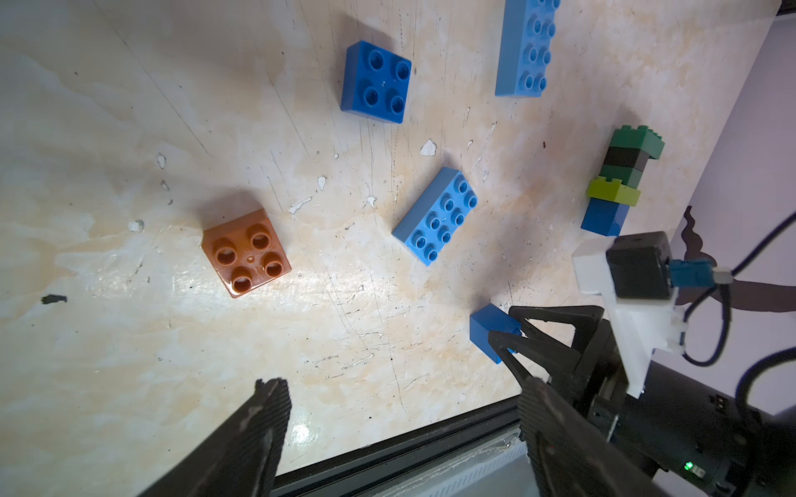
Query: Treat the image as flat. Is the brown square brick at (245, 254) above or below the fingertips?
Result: In the image, the brown square brick at (245, 254) is above the fingertips.
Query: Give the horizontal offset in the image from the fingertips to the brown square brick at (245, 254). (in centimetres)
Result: Close to 7.8 cm to the left.
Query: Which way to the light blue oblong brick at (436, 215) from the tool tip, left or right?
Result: The light blue oblong brick at (436, 215)? right.
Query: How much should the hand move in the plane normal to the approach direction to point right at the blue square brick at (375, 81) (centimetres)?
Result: It's 1.4 cm to the left and 9.1 cm up.
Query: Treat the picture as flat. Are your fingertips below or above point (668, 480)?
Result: The fingertips appear above point (668, 480) in the picture.
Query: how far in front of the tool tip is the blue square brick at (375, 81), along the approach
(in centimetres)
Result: 10.4 cm forward.
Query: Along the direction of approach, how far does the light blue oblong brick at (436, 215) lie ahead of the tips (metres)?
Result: About 0.122 m, forward only.
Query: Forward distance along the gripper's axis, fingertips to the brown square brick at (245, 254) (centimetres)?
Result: Still 5.9 cm.
